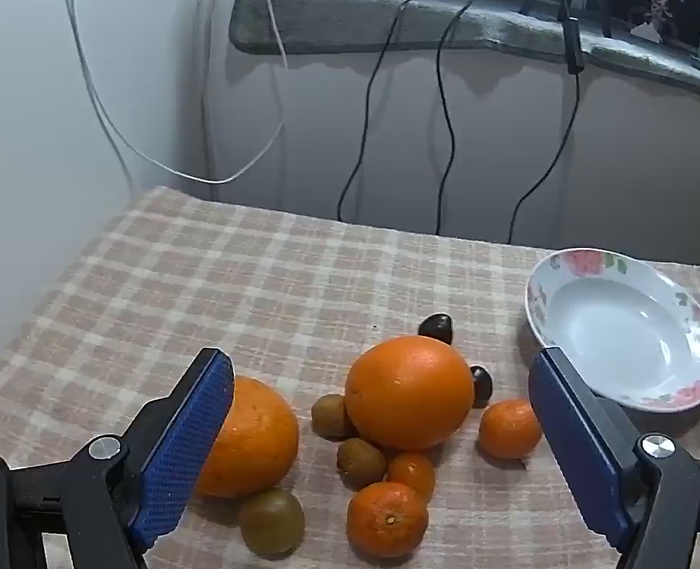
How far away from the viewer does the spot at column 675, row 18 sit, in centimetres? 85.8cm or so.
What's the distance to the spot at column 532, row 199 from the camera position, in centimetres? I'd say 58.2cm.
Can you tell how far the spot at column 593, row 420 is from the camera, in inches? Depth: 3.1in.
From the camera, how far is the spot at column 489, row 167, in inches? Depth: 22.1in.
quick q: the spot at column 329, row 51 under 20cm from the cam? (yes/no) No.
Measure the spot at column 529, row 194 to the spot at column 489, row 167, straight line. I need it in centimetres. I get 6.9cm.
